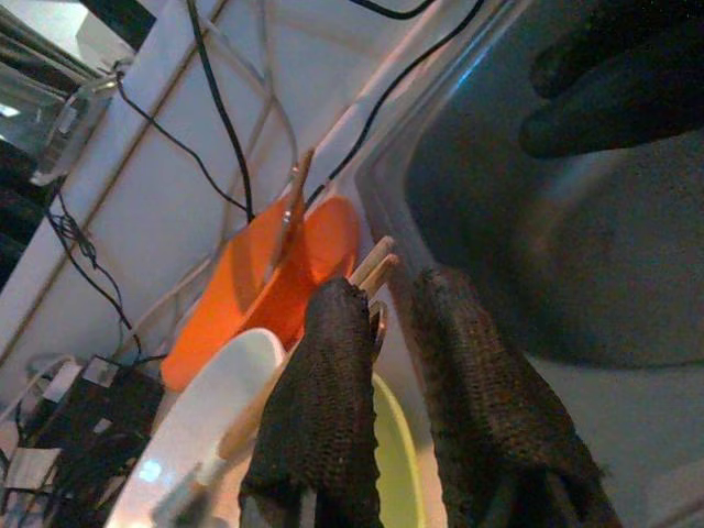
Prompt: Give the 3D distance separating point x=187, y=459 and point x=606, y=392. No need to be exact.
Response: 21 centimetres

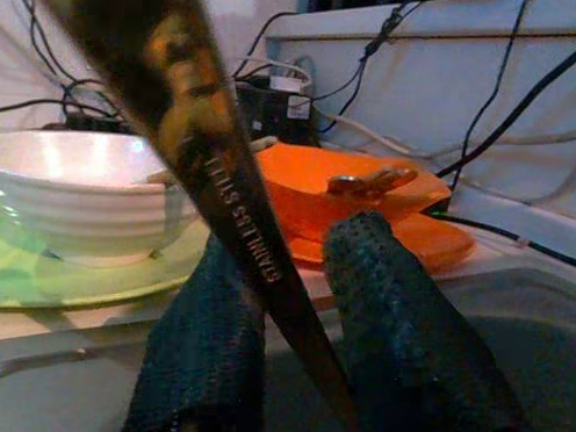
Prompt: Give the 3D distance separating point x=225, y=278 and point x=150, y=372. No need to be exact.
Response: 2 centimetres

